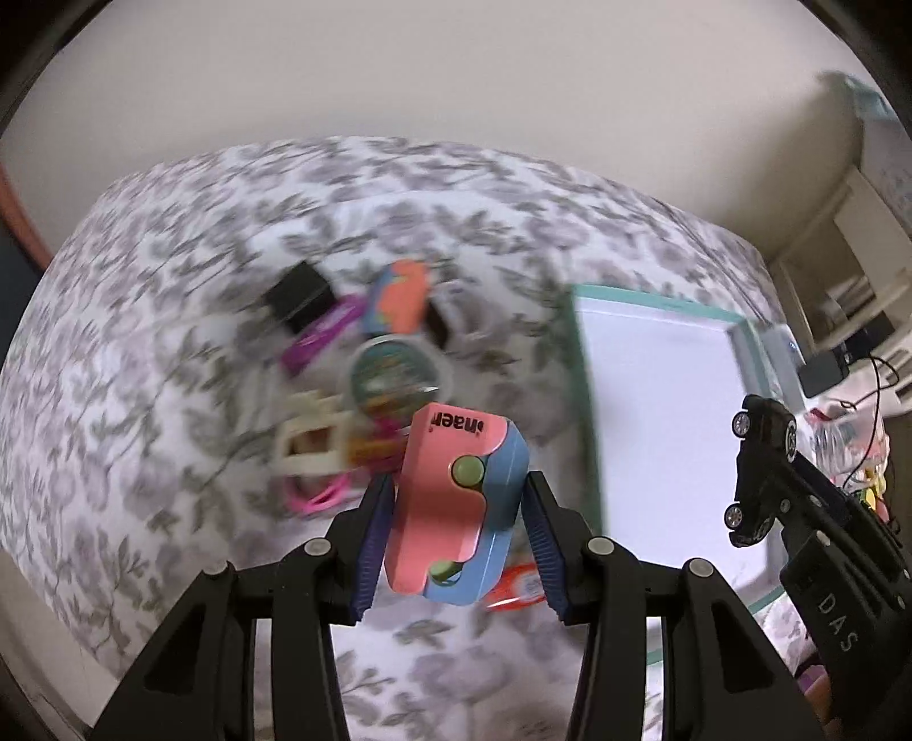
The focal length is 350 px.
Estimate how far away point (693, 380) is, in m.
0.274
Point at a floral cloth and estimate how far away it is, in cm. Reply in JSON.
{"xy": [170, 297], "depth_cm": 26.1}
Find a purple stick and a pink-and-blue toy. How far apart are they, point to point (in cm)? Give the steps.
Purple stick: pixel (321, 337), depth ≈ 24.7 cm
Pink-and-blue toy: pixel (456, 502), depth ≈ 10.6 cm
Gap across the image ≈ 12.5 cm
Depth gap = 24.7 - 10.6 = 14.1 cm
Straight-line distance = √(gap across the image² + depth gap²) = √(12.5² + 14.1²) = 18.8 cm
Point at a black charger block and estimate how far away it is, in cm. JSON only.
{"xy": [300, 297], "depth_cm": 23.9}
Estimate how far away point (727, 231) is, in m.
0.392
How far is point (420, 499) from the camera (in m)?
0.106
